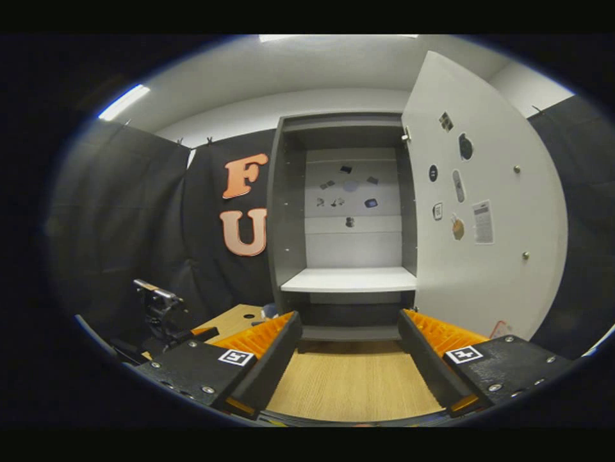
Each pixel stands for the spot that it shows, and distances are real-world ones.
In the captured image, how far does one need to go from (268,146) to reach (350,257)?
2.748 ft

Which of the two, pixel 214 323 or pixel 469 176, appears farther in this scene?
pixel 214 323

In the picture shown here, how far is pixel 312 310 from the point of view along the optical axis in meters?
0.781

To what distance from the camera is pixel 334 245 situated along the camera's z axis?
2.591 feet

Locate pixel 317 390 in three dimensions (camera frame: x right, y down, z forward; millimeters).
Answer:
(-3, 445, 363)

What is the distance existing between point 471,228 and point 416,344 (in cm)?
20.9

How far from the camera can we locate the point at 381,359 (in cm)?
47.1

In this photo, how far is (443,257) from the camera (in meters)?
0.299

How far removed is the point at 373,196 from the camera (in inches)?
30.12

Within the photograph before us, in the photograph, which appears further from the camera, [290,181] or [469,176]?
[290,181]

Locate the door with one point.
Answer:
(487, 212)

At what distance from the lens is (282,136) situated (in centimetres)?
57.7

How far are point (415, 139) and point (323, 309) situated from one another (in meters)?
0.758

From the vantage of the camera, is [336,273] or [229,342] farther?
[336,273]

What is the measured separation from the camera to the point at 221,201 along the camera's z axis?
3.701ft

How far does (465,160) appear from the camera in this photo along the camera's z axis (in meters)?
0.203

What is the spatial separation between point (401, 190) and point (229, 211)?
0.908m

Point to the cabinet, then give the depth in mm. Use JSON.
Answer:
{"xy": [346, 224], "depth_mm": 783}

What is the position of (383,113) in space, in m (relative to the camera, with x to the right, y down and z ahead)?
(0.217, -0.428, 0.516)
